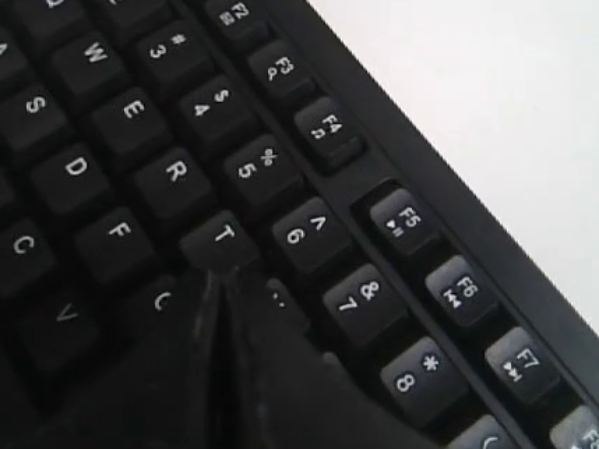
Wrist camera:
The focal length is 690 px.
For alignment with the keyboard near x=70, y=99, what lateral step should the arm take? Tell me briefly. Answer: Probably 35 millimeters to the left.
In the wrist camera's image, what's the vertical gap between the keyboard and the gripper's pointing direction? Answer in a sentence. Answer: That's 30 millimeters up, gripper frame.
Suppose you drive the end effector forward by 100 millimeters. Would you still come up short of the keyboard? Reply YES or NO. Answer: NO.
